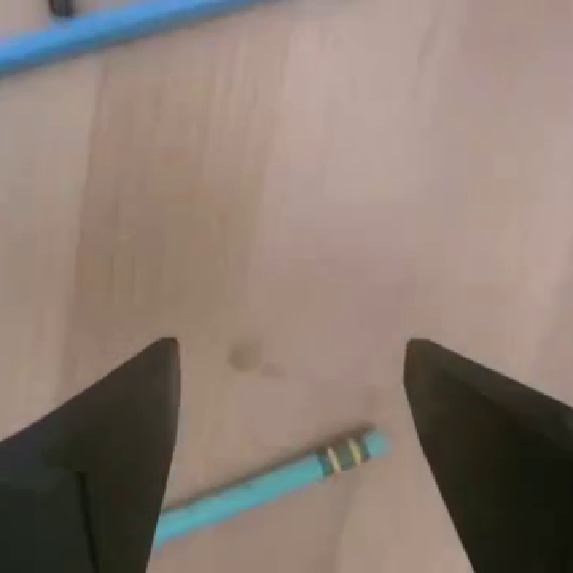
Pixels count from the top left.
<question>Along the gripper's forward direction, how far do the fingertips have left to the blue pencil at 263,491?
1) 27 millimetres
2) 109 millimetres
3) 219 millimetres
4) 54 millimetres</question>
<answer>1)</answer>
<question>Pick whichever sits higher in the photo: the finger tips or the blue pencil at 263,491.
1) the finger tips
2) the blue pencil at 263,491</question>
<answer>1)</answer>
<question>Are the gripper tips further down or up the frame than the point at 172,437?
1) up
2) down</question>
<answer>1)</answer>
